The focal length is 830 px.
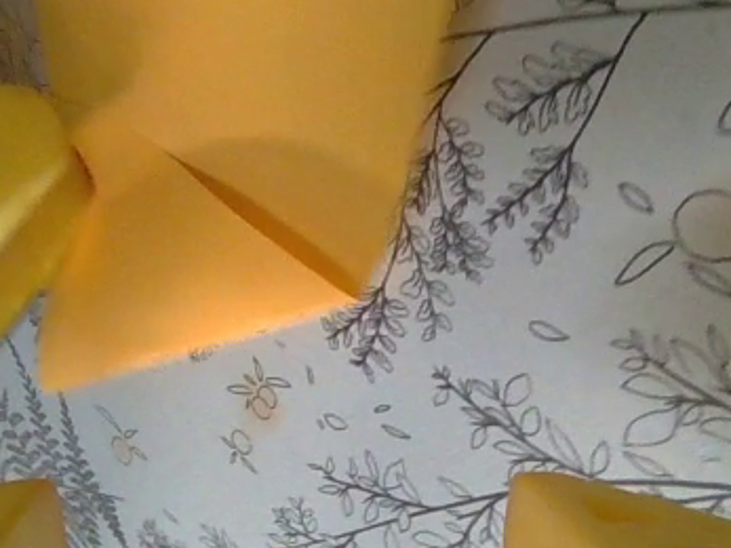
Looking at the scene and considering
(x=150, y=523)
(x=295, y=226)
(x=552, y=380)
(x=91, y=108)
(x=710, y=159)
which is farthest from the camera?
(x=150, y=523)

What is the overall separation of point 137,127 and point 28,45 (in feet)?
0.156

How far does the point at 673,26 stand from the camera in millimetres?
96

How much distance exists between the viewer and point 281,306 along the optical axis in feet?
0.498

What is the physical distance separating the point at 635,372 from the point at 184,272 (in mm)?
92

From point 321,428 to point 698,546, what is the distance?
0.089m

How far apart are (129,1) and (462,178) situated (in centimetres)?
7.4

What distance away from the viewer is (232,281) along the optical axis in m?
0.158

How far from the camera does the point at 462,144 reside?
0.390 feet

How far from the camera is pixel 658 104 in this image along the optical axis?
100mm

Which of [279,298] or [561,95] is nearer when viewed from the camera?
[561,95]

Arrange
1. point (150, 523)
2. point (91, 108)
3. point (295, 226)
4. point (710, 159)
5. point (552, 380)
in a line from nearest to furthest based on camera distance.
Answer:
point (710, 159) → point (552, 380) → point (295, 226) → point (91, 108) → point (150, 523)

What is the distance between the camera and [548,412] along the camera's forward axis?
12.4 centimetres

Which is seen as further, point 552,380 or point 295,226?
point 295,226

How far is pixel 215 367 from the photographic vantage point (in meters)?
0.174

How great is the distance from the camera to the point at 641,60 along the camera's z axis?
0.100 meters

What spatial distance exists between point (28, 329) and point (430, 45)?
0.161m

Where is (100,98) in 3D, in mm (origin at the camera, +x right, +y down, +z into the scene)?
(-56, -37, 166)

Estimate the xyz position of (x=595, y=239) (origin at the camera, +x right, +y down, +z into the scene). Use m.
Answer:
(0.030, -0.005, 0.111)

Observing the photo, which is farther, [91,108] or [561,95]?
[91,108]

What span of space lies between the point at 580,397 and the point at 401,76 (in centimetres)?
5.2

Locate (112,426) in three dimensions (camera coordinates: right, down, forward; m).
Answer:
(-0.066, 0.040, 0.211)

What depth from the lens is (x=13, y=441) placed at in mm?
259
